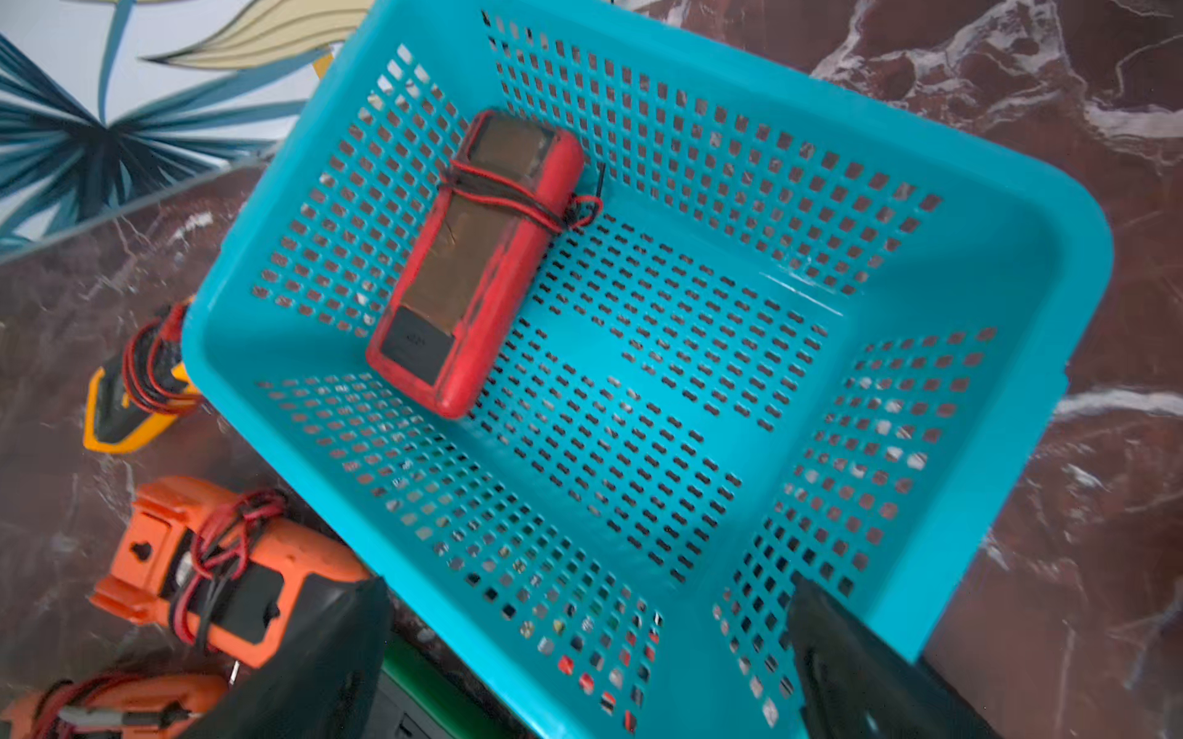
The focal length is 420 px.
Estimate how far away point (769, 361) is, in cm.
25.6
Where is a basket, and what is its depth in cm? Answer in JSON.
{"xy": [1024, 210], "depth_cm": 15.1}
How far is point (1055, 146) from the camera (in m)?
0.242
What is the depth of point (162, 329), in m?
0.318
